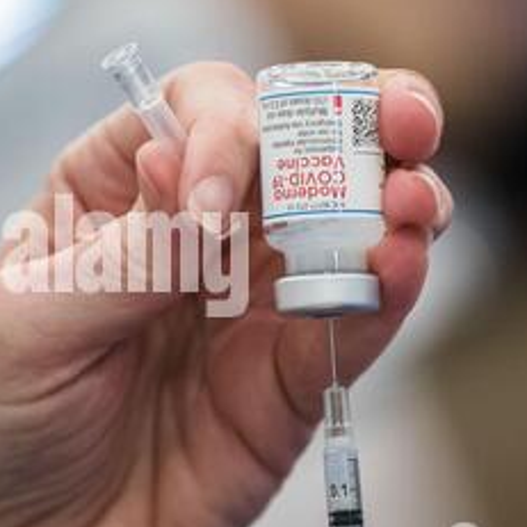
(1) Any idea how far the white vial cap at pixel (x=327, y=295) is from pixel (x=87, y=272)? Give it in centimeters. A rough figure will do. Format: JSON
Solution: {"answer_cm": 5}
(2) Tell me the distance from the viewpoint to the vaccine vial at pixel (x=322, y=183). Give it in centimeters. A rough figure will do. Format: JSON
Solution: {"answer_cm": 46}
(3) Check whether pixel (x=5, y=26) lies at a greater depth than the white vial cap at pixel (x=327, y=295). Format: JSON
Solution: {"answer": true}
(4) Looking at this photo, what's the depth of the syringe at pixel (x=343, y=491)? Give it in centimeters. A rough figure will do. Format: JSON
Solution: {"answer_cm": 49}
